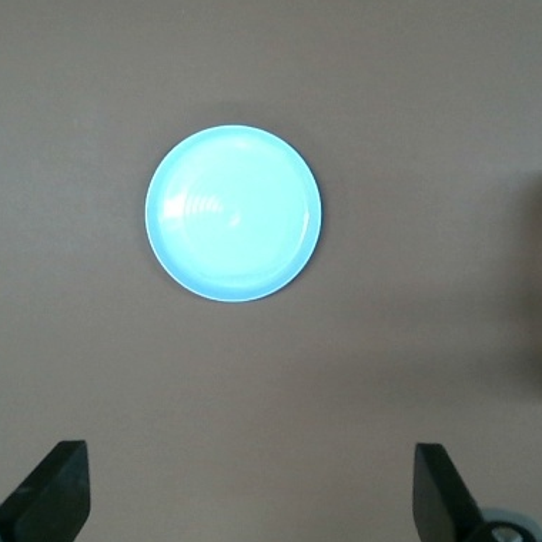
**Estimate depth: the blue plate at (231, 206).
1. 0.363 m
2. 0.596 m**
2

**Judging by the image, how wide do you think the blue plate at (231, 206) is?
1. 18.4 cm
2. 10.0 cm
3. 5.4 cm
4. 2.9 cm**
1

